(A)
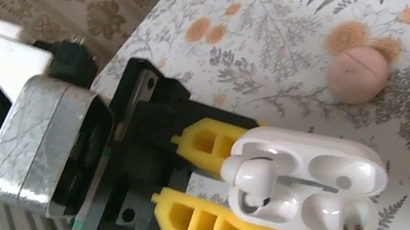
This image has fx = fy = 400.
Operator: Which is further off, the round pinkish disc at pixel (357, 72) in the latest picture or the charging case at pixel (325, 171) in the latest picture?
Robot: the round pinkish disc
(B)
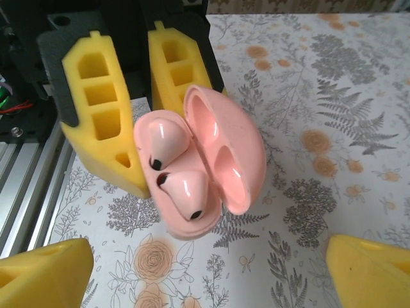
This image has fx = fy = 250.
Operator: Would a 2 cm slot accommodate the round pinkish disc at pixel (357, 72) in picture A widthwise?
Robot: no
